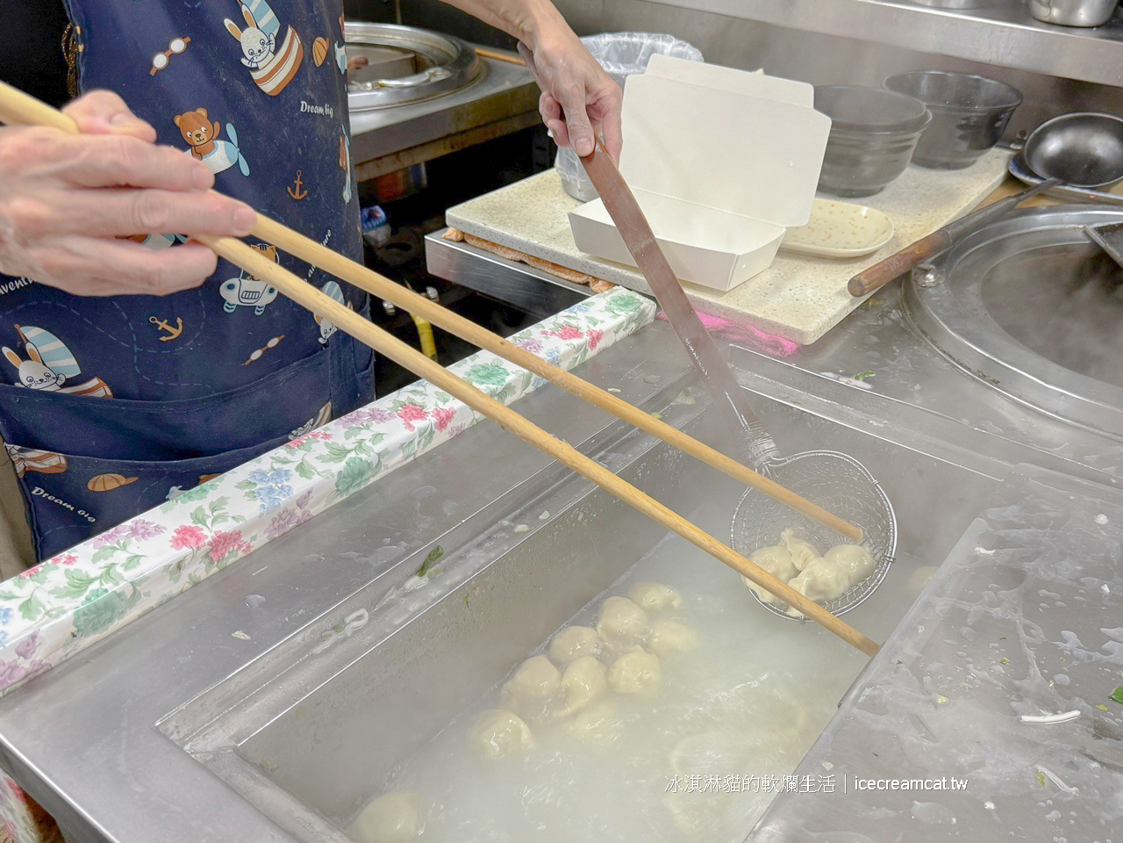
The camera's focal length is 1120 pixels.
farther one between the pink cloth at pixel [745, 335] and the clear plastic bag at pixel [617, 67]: the clear plastic bag
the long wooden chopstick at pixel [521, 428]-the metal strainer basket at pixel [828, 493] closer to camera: the long wooden chopstick
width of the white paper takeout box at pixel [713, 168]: 192 millimeters
